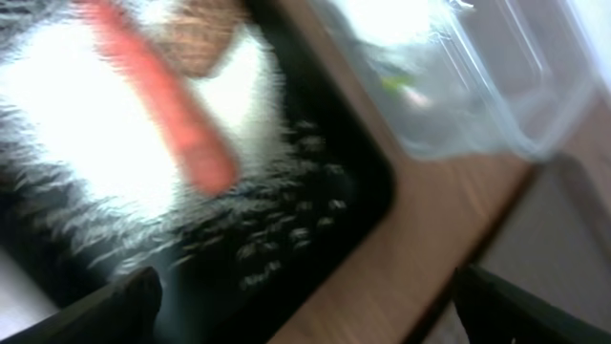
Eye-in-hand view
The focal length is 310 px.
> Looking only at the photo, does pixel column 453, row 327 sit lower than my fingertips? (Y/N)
Y.
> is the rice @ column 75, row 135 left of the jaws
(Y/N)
Y.
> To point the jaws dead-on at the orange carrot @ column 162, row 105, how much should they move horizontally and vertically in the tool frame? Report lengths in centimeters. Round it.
8 centimeters to the left; 3 centimeters up.
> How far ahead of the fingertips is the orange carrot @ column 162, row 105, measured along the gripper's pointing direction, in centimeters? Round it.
9 centimeters.
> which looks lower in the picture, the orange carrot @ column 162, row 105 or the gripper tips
The gripper tips.
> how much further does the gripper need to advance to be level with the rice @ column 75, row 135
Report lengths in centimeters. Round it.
9 centimeters.
